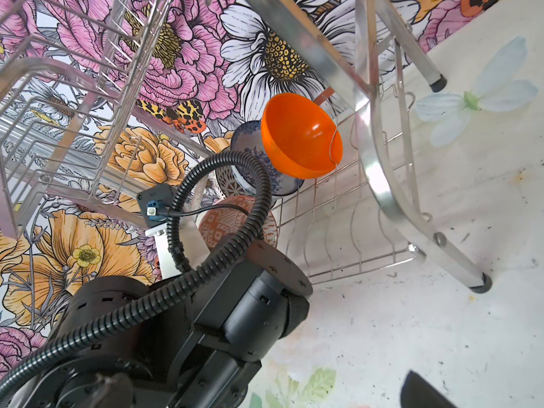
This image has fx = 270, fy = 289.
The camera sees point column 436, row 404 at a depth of 0.071m.
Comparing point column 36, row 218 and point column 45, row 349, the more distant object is point column 36, row 218.
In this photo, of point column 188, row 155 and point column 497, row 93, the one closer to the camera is point column 497, row 93.
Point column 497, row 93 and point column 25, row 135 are 0.947m apart.
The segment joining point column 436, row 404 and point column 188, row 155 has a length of 0.706m.
